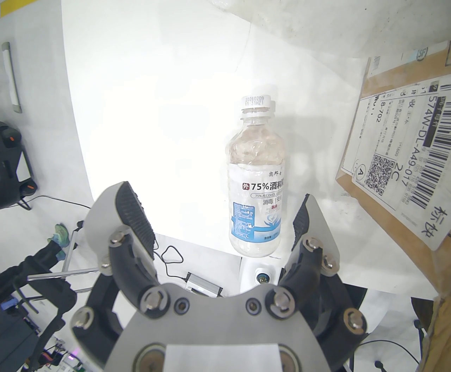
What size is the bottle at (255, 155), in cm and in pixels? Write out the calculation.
Real size ≈ 17.3 cm
Endpoints: (255, 95), (257, 257)
Apparent size = √((257 − 255)² + (257 − 95)²) = 162 px
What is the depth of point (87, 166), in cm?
30.7
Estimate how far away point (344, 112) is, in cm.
17.5
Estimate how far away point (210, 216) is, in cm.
27.4
